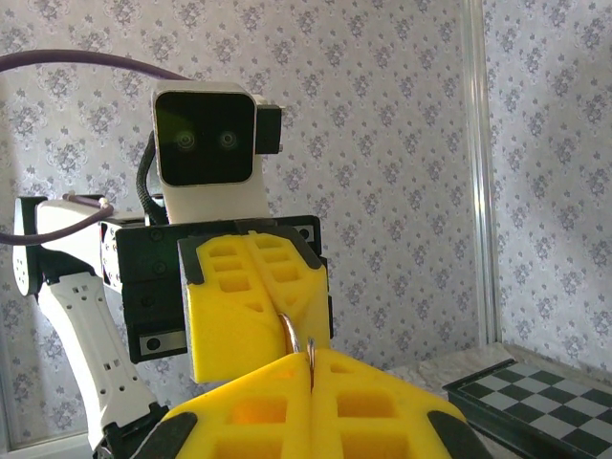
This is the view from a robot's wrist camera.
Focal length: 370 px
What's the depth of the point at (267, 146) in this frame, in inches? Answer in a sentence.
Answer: Looking through the camera, the point at (267, 146) is about 7.1 inches away.
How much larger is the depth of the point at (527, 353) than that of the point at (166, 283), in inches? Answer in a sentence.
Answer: With the point at (166, 283) set to zero depth, the point at (527, 353) sits at 25.5 inches.
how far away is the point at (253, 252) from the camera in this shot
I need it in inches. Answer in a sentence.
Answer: The depth of the point at (253, 252) is 5.8 inches.
